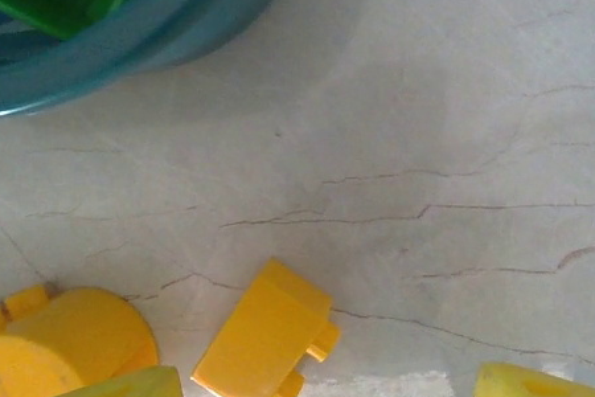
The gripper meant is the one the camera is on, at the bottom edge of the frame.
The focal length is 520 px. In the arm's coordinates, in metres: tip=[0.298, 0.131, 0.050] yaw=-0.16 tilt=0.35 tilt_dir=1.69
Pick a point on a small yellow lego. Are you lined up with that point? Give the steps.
Small yellow lego: pixel (266, 339)
Where the gripper would land: (338, 329)
Gap right in the image: about -0.016 m
Gap up in the image: about -0.001 m
Image right, in the arm's axes = (cos(yaw), sin(yaw)) = (cos(-0.16), sin(-0.16)) = (0.987, -0.159)
Image up, in the arm's axes = (-sin(yaw), cos(yaw)) = (0.159, 0.987)
Move = gap right * image right + gap up * image up = -0.016 * (0.987, -0.159) + (-0.001) * (0.159, 0.987) = (-0.016, 0.002) m
Goal = tip + move = (0.298, 0.131) + (-0.016, 0.002) = (0.282, 0.133) m
Distance to move = sqrt((-0.016)^2 + 0.002^2) = 0.016 m
Lined up (within 0.02 m)? 0.016 < 0.02, so yes
